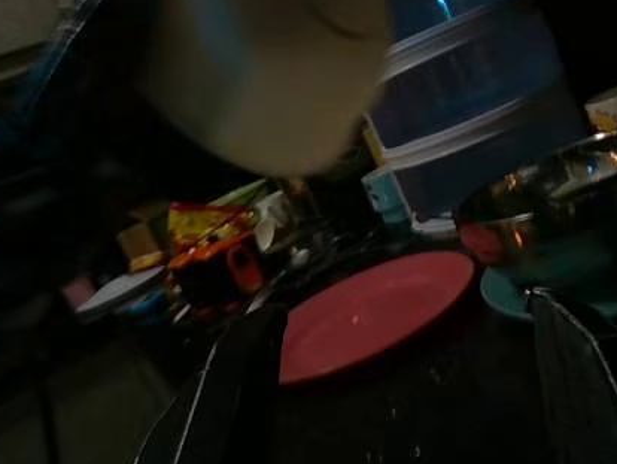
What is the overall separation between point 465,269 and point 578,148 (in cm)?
13.6

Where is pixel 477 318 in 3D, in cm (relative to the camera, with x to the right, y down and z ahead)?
(13.1, 6.6, 45.7)

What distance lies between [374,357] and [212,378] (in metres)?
0.387

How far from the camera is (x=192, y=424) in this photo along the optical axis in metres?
0.074

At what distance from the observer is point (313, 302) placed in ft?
1.990

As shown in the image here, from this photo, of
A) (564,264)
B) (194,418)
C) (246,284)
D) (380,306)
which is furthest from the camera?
(246,284)

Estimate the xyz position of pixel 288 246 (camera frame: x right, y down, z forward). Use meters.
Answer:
(-0.029, 0.021, 0.900)

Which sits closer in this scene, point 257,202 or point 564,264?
point 564,264

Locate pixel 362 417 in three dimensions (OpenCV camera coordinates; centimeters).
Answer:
(3.7, 12.3, 40.2)

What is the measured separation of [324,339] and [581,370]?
47.1 cm

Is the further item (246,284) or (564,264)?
(246,284)

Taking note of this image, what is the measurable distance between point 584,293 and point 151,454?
1.183ft

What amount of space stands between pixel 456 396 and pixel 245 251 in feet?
1.647

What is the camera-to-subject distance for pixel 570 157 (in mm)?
467

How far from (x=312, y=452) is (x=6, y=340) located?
20.6 centimetres

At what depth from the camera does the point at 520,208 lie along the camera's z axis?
462mm

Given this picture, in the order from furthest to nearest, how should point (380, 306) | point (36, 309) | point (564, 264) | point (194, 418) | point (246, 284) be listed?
1. point (246, 284)
2. point (380, 306)
3. point (564, 264)
4. point (36, 309)
5. point (194, 418)

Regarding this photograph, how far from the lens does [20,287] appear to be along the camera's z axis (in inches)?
9.60

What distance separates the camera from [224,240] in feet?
2.762

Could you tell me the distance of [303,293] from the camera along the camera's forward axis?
74.1 centimetres

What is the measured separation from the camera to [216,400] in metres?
0.077

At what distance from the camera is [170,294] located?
1.024m

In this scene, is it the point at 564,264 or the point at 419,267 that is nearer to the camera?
the point at 564,264
